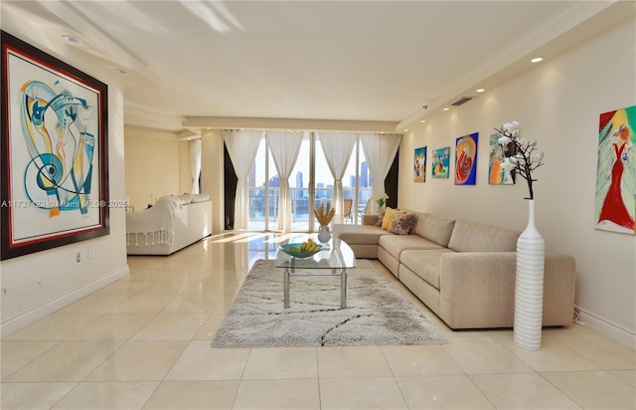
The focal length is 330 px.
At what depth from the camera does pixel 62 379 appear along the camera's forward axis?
2.00m

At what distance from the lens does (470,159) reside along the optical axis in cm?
475

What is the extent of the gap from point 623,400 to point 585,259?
136 cm

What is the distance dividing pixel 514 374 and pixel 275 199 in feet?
22.5

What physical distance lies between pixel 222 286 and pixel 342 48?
2983 mm

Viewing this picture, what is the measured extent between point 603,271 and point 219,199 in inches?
282

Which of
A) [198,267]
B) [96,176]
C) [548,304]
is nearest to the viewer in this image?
[548,304]

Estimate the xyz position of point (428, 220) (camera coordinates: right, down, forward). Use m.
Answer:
(1.65, 0.23, 4.94)

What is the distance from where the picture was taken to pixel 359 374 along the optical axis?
209cm

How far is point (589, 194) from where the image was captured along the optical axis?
2.85m

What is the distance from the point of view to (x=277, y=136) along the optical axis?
8.16 metres

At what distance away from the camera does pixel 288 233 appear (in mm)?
8102

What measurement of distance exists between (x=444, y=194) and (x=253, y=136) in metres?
4.73

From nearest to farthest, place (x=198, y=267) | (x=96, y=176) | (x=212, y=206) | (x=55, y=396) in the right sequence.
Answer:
(x=55, y=396)
(x=96, y=176)
(x=198, y=267)
(x=212, y=206)

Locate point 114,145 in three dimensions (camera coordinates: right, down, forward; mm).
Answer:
(-2465, -717, 4016)

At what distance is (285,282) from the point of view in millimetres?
3141

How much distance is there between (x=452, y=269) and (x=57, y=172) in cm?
361

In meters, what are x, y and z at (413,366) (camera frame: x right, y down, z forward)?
(0.63, 1.07, 2.19)

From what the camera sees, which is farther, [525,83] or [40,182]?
[525,83]

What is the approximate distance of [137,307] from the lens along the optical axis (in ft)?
10.5

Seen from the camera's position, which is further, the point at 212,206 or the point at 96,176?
the point at 212,206

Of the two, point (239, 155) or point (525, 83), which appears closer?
point (525, 83)

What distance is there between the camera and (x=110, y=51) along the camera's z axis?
3342 millimetres
